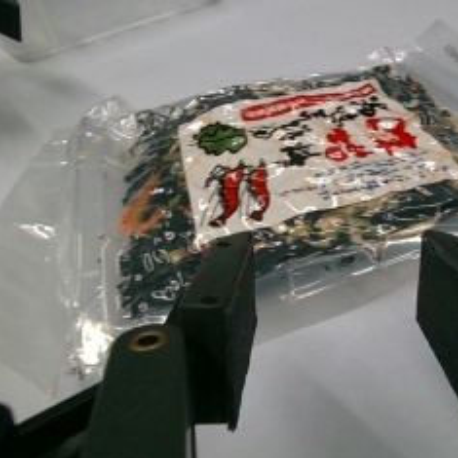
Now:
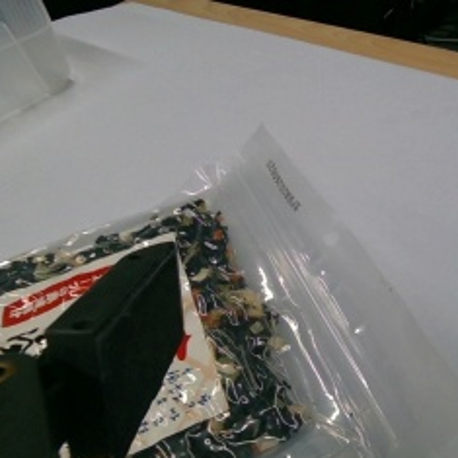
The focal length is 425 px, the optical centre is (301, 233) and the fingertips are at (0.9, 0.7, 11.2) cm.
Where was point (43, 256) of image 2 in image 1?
[260, 85]
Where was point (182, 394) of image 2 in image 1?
[425, 164]
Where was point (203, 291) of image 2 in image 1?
[421, 111]
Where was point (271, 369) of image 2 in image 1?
out of view
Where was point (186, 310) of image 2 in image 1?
[407, 121]
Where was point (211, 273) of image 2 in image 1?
[421, 104]
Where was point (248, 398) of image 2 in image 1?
out of view
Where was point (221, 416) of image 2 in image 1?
out of view
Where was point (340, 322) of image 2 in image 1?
out of view
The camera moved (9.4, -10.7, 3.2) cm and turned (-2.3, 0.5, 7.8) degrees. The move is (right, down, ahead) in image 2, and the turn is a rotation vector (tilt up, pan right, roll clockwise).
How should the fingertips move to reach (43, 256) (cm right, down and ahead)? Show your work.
In image 1: (260, 85)
Lens distortion: small
Corrected for the turn = (260, 85) rotated by (2.3, -0.5, -7.8) degrees = (234, 73)
Shift in x = 234 - 43 = 191 px
Pixels from centre = 234 - 301 = -67 px
Depth = (focal length × move right - pixels from centre × move ahead) / shift = (425 × 9.4 - (-67) × 3.2) / 191 = (3995 - (-214.4)) / 191 = 4209.4 / 191 = 22.0 cm
Right of the camera = (x - centre x) × depth / focal length = (43 - 301) × 22.0 / 425 = -13.4 cm
Down from the camera = (y - centre y) × depth / focal length = (256 - 233) × 22.0 / 425 = 1.2 cm
From the fingertips = (right, down, depth) - fingertips = (-13.4, 1.2, 22.0) - (0.9, 0.7, 11.2) = (-14.3, 0.5, 10.8) cm
Between the fingers? no
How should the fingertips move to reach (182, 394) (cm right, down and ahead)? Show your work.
In image 1: (425, 164)
Lens distortion: small
Corrected for the turn = (425, 164) rotated by (2.3, -0.5, -7.8) degrees = (410, 131)
Shift in y = 131 - 394 = -263 px
Pixels from centre = 131 - 233 = -102 px
Depth = (focal length × move down - pixels from centre × move ahead) / shift = (425 × (-10.7) - (-102) × 3.2) / (-263) = (-4547.5 - (-326.4)) / (-263) = -4221.1 / (-263) = 16.0 cm
Right of the camera = (x - centre x) × depth / focal length = (182 - 301) × 16.0 / 425 = -4.5 cm
Down from the camera = (y - centre y) × depth / focal length = (394 - 233) × 16.0 / 425 = 6.1 cm
From the fingertips = (right, down, depth) - fingertips = (-4.5, 6.1, 16.0) - (0.9, 0.7, 11.2) = (-5.4, 5.4, 4.8) cm
Between the fingers? no
